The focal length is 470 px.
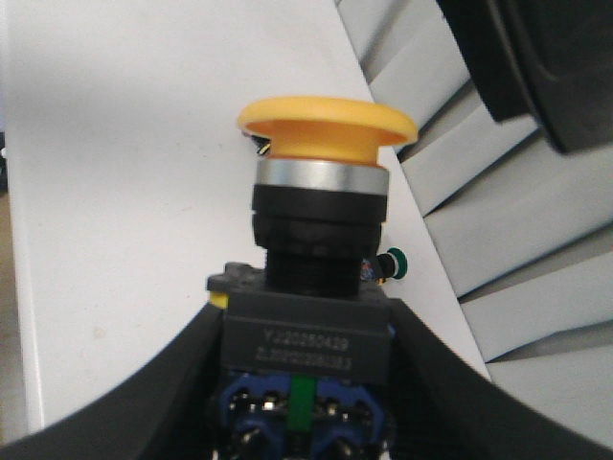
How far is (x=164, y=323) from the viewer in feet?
1.408

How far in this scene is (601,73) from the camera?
0.273 ft

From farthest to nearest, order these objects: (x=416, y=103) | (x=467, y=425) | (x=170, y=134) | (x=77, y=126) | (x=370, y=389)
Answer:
1. (x=416, y=103)
2. (x=170, y=134)
3. (x=77, y=126)
4. (x=370, y=389)
5. (x=467, y=425)

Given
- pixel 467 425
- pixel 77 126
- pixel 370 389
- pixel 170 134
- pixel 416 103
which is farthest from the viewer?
pixel 416 103

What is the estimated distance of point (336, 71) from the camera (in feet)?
2.337

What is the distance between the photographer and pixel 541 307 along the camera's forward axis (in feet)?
1.668

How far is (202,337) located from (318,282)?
0.025 m

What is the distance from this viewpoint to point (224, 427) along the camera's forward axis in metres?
0.094

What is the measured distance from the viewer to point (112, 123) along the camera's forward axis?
0.490m

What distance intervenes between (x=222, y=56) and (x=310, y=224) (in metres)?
0.572

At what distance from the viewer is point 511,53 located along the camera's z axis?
8.4 centimetres

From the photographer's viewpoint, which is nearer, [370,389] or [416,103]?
[370,389]

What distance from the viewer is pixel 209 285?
0.103 m

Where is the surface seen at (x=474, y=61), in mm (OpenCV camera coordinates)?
(33, -30, 92)

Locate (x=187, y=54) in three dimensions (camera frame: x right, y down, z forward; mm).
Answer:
(-143, -203, 586)

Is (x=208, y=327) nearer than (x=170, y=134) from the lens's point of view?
Yes

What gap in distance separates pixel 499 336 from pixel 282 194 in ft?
1.804

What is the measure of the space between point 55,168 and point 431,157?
1.458 feet

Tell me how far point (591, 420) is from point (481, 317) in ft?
0.507

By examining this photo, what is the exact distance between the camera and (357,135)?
0.310 feet

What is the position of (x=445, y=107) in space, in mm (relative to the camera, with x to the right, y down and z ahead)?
(188, -147, 627)

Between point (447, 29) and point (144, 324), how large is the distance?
1.599ft

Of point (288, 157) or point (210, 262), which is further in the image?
point (210, 262)
